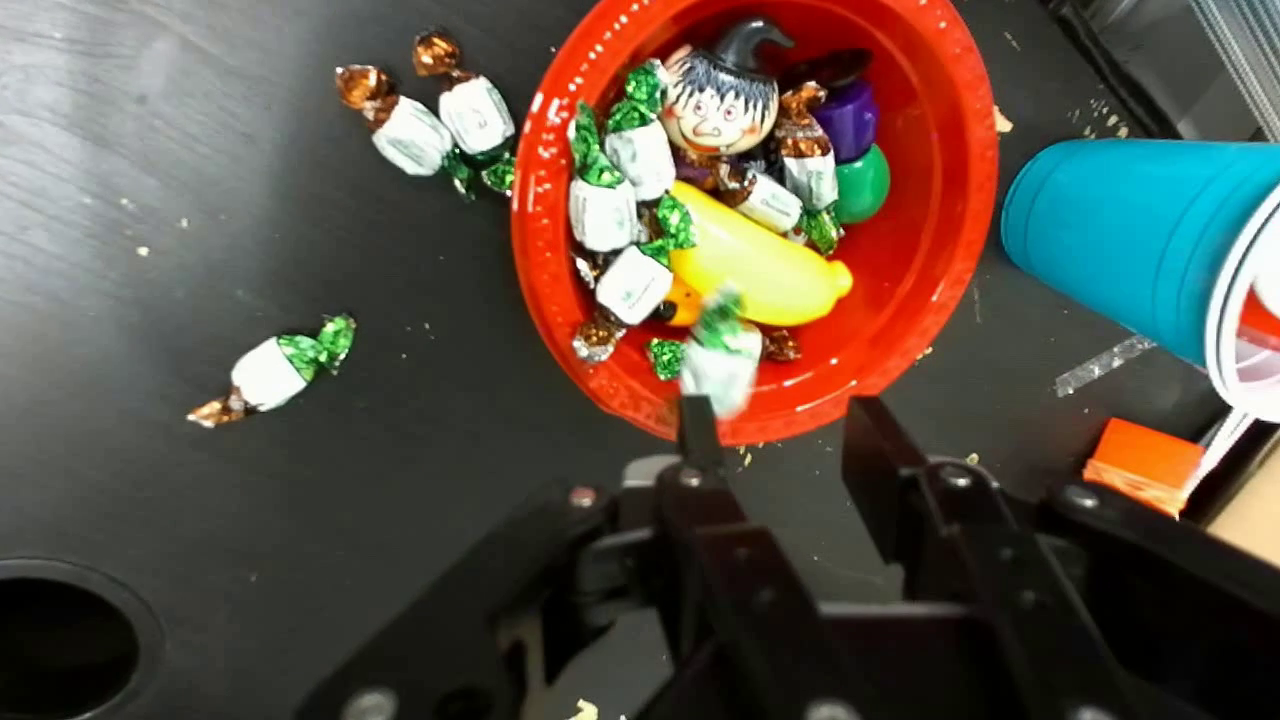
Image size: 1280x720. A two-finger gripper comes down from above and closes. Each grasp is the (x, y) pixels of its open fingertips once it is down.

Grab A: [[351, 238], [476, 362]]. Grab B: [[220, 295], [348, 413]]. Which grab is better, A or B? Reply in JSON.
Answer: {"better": "B", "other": "misses"}

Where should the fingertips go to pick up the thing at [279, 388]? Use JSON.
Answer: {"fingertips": [[221, 331], [311, 411]]}

